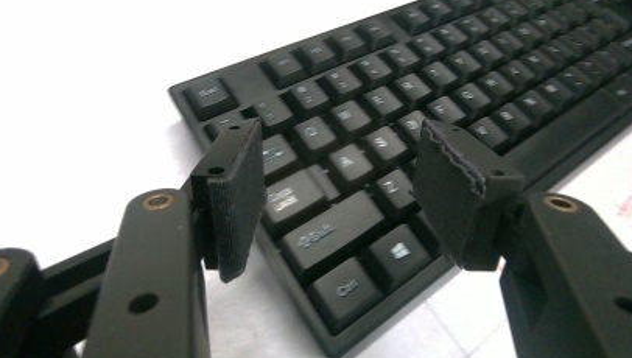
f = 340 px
Prompt: the depth at the point at (95, 179)?
Response: The distance from the camera to the point at (95, 179) is 0.138 m.

Prompt: how far away is the point at (502, 215) from the point at (28, 63)
Response: distance from the point at (28, 63) to the point at (502, 215) is roughly 0.213 m

Prompt: closer to camera: the point at (360, 91) or the point at (301, 324)?
Response: Looking at the point at (360, 91) and the point at (301, 324), the camera sits closer to the point at (301, 324).

Prompt: Is the point at (502, 215) more remote from the camera than the point at (28, 63)?
Response: No

Prompt: Depth reading at the point at (234, 111)?
Response: The z-distance from the camera to the point at (234, 111) is 0.142 m.

Prompt: Compute the depth of the point at (461, 24) in camera coordinates.
Response: The scene depth at the point at (461, 24) is 0.191 m.

